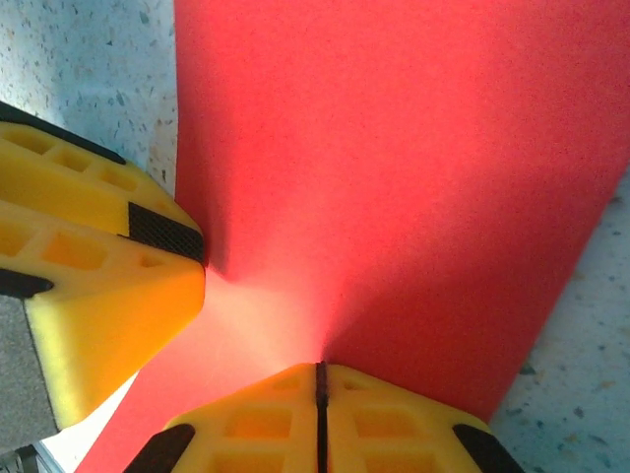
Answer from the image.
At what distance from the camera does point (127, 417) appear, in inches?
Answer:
6.8 inches
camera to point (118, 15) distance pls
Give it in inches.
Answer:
4.3 inches
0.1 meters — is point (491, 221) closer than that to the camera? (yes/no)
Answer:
yes
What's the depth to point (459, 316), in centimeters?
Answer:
6.9 centimeters
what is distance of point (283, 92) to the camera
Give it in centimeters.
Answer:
8.2 centimeters
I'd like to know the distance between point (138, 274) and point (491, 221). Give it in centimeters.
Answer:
6.8 centimeters
